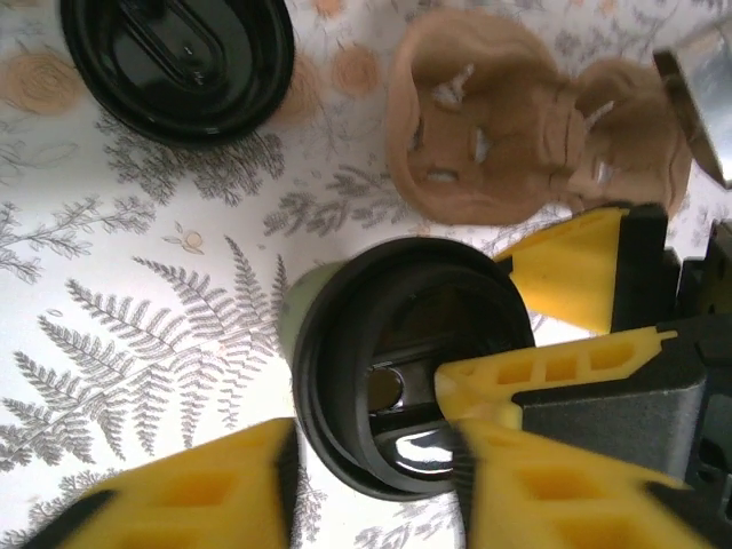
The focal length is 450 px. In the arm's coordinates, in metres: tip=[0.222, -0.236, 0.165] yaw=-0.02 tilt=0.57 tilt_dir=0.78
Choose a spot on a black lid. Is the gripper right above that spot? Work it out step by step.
Black lid: pixel (191, 73)
Spot straight below the gripper: (322, 387)
Offset right in the picture ≈ -0.029 m
Offset up in the picture ≈ 0.120 m
Picture right, in the arm's axes = (cos(yaw), sin(yaw)) = (cos(-0.02), sin(-0.02)) = (1.000, -0.020)
Picture up, in the arm's axes = (-sin(yaw), cos(yaw)) = (0.020, 1.000)
Move = offset right · picture right + offset up · picture up = -0.029 · (1.000, -0.020) + 0.120 · (0.020, 1.000) = (-0.027, 0.121) m
Target = tip + move = (0.222, -0.236) + (-0.027, 0.121) = (0.195, -0.115) m
Distance to move = √((-0.027)² + 0.121²) = 0.124 m
Lined up (within 0.02 m)? 0.124 ≥ 0.02, so no
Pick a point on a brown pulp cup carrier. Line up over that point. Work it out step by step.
Brown pulp cup carrier: pixel (524, 136)
Spot straight below the gripper: (322, 387)
Offset right in the picture ≈ 0.146 m
Offset up in the picture ≈ 0.102 m
Picture right, in the arm's axes = (cos(yaw), sin(yaw)) = (cos(-0.02), sin(-0.02)) = (1.000, -0.020)
Picture up, in the arm's axes = (-sin(yaw), cos(yaw)) = (0.020, 1.000)
Move = offset right · picture right + offset up · picture up = 0.146 · (1.000, -0.020) + 0.102 · (0.020, 1.000) = (0.148, 0.099) m
Target = tip + move = (0.222, -0.236) + (0.148, 0.099) = (0.370, -0.137) m
Distance to move = √(0.148² + 0.099²) = 0.178 m
Lined up before the move (within 0.02 m)? 0.178 ≥ 0.02, so no
